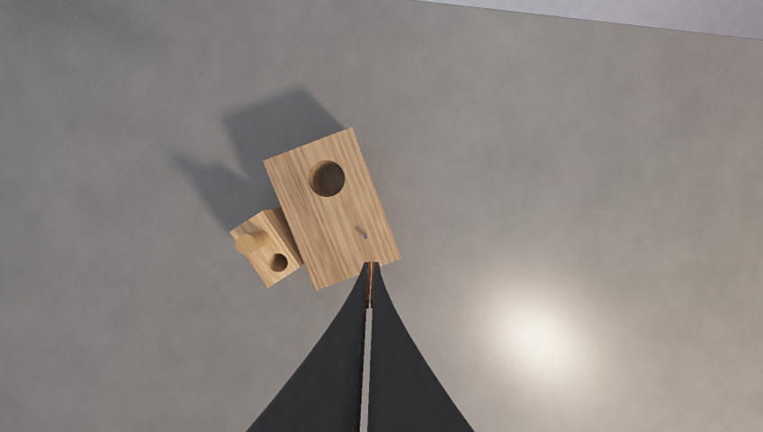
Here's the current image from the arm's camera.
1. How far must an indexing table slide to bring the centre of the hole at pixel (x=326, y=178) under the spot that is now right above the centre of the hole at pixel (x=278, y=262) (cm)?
9.9
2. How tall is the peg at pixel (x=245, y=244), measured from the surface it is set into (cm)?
3.6
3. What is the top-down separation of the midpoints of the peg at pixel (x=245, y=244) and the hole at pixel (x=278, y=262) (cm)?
3.1
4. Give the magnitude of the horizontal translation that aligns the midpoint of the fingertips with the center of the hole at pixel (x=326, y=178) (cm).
6.9
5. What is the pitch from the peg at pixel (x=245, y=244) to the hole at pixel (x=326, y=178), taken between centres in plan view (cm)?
9.0
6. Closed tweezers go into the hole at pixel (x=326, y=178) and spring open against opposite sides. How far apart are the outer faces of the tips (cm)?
3.7
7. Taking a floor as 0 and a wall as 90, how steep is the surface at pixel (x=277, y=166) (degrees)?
0
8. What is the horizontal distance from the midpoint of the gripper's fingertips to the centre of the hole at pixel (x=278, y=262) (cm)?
10.1
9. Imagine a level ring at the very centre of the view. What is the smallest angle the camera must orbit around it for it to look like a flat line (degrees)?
85
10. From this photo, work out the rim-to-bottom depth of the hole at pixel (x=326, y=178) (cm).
6.0
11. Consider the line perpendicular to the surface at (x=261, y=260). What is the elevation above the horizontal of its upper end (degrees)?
90
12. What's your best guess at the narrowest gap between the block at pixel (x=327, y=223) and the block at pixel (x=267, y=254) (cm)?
0.4
